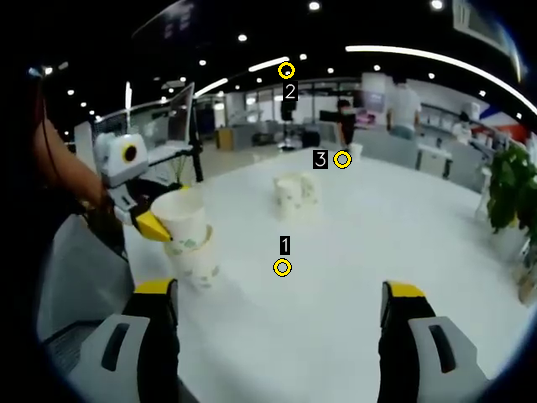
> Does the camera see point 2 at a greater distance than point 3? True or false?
true
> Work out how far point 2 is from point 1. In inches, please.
244.9 inches
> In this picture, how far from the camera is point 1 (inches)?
11.1 inches
